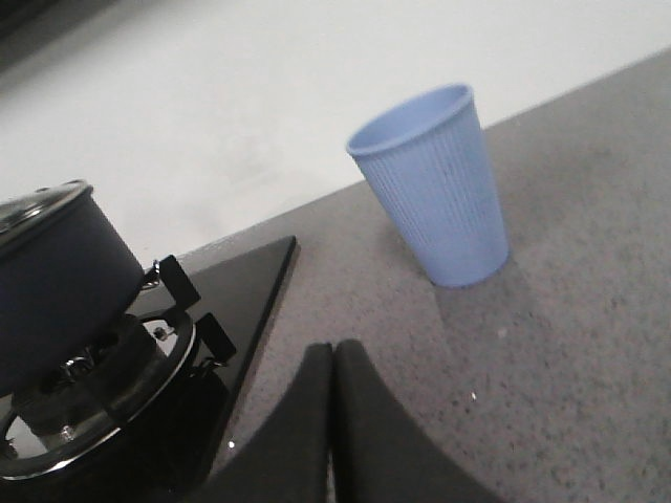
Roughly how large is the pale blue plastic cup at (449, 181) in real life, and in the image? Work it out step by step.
Physical span ~ 12.2 cm
Opposite edges: (400, 105), (502, 264)
Apparent span = sqrt((502 - 400)**2 + (264 - 105)**2) = 189 px
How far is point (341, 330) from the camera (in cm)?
35.1
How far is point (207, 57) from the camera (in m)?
0.554
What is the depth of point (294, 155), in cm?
59.5
